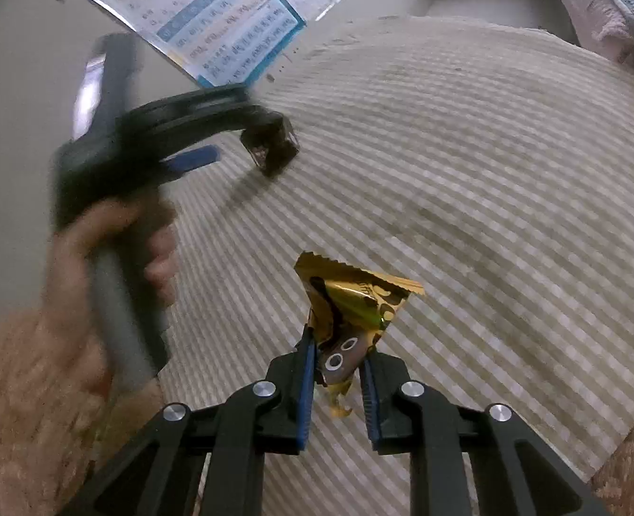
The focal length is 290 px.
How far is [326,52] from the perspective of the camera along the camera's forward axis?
1.146 ft

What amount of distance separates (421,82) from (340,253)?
0.584ft

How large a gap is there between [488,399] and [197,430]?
4.91 inches

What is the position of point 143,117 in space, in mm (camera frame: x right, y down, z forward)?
(-89, -71, 116)

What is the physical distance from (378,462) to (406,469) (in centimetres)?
1.6

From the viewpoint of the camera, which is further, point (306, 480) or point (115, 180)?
point (306, 480)

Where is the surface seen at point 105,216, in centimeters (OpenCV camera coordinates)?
(-10.6, -2.1, 11.5)

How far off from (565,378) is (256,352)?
198 mm

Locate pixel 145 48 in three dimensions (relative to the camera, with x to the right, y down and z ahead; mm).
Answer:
(-377, -448, 418)

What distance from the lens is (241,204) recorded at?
29.3cm

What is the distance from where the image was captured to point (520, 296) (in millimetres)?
119

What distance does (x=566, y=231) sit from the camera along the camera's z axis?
0.369 feet

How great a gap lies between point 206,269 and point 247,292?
0.08 metres

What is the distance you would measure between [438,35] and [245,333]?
364 millimetres

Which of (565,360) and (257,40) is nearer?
(565,360)

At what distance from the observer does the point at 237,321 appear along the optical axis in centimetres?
22.8

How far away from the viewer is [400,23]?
0.937ft

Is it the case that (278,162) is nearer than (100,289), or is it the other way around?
(100,289)

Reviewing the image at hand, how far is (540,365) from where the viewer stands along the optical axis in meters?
0.10

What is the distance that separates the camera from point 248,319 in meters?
0.22

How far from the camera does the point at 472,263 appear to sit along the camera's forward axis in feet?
0.46

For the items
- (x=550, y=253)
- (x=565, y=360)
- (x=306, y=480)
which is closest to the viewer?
(x=565, y=360)

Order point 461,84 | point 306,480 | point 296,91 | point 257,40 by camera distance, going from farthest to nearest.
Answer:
point 257,40 > point 296,91 > point 461,84 > point 306,480
